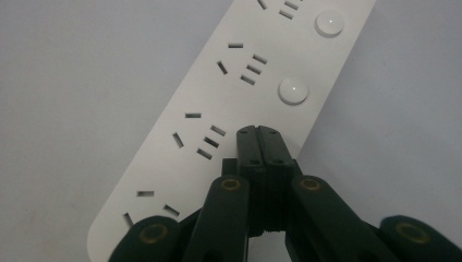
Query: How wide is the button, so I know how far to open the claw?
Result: 1.4 cm
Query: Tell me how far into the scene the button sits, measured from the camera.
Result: 11.5 cm
